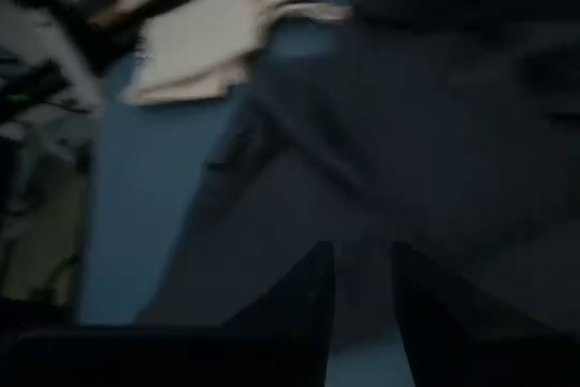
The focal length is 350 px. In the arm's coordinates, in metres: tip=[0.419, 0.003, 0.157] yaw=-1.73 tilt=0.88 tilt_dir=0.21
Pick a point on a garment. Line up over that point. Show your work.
Garment: at (430, 139)
Going straight down, the gripper lands at: (436, 312)
Offset right in the picture ≈ 0.013 m
Offset up in the picture ≈ 0.137 m
Picture right, in the arm's axes = (cos(yaw), sin(yaw)) = (cos(-1.73), sin(-1.73)) = (-0.159, -0.987)
Picture up, in the arm's axes = (-sin(yaw), cos(yaw)) = (0.987, -0.159)
Move = offset right · picture right + offset up · picture up = 0.013 · (-0.159, -0.987) + 0.137 · (0.987, -0.159) = (0.133, -0.035) m
Target = tip + move = (0.419, 0.003) + (0.133, -0.035) = (0.552, -0.032) m
Length of the move = √(0.133² + (-0.035)²) = 0.138 m
Lined up before moving (within 0.02 m)? 0.138 ≥ 0.02, so no
